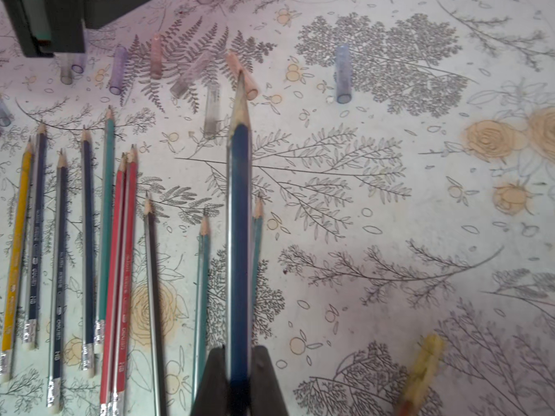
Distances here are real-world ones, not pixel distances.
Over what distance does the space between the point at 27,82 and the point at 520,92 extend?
421 mm

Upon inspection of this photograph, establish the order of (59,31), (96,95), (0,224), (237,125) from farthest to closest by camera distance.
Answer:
(96,95), (0,224), (59,31), (237,125)

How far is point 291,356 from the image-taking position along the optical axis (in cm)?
16.9

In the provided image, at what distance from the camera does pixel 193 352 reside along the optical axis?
0.17 meters

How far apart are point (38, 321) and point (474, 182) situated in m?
0.31

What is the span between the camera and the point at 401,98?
223 millimetres

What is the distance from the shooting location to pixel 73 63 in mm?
248

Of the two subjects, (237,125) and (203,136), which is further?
(203,136)

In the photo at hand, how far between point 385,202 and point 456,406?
109 millimetres

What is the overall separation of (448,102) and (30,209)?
0.34 meters

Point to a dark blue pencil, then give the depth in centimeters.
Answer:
(239,222), 8.9 centimeters

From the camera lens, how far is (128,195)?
19.8 centimetres

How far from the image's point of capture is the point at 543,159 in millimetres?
205

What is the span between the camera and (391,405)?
0.16 m

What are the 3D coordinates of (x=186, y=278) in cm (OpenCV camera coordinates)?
(-6.3, 4.5, 18.5)

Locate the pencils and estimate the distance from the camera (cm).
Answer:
(87, 244), 18.9 cm

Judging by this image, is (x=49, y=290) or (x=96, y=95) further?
(x=96, y=95)

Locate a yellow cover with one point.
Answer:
(427, 361)

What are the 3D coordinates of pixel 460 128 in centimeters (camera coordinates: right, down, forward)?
(12.3, -5.1, 21.4)

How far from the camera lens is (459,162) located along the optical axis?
20.6 cm
